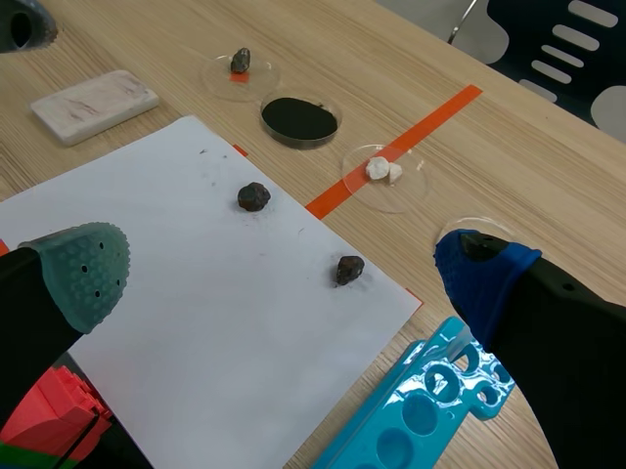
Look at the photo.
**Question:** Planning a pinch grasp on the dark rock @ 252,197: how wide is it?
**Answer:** 0.026m wide.

